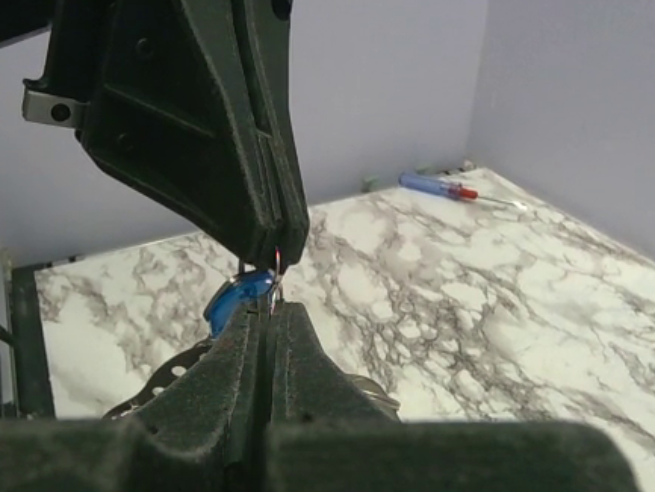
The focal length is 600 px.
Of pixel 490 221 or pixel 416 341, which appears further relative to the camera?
pixel 490 221

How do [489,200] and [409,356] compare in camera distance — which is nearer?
[409,356]

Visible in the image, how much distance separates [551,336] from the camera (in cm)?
63.9

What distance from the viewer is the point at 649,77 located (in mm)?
716

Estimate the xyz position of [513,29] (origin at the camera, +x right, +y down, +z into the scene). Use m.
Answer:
(0.275, -0.320, 0.883)

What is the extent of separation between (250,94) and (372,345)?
0.485 meters

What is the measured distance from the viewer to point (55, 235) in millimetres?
773

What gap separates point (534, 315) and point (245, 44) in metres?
0.578

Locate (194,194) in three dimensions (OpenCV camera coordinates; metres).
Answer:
(-0.037, -0.014, 0.165)

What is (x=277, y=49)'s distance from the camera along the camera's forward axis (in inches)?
6.80

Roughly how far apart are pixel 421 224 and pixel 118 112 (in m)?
0.686

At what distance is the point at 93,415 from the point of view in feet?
1.748

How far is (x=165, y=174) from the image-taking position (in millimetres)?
173

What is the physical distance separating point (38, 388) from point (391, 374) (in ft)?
1.126

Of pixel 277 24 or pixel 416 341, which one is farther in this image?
pixel 416 341

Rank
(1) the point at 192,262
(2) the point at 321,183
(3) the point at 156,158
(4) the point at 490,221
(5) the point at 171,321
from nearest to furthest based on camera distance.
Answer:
(3) the point at 156,158
(5) the point at 171,321
(1) the point at 192,262
(4) the point at 490,221
(2) the point at 321,183

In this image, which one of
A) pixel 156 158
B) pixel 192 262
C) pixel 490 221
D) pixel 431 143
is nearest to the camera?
pixel 156 158

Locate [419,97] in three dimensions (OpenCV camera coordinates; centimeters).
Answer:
(14.5, -23.4, 94.1)

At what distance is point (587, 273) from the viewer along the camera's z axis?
29.11 inches

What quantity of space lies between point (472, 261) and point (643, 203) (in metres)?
0.231

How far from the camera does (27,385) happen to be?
56.4 cm

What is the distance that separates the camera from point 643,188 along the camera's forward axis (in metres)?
0.761
